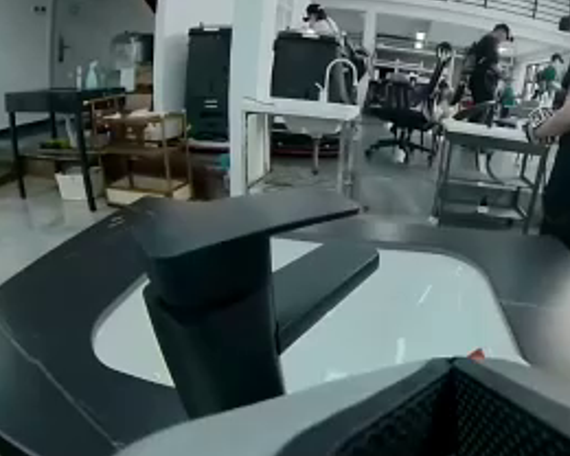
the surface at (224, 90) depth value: 2.73 meters.
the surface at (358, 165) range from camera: 2.75 meters.
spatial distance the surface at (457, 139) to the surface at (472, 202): 0.61 meters.
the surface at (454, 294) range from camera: 0.40 meters.
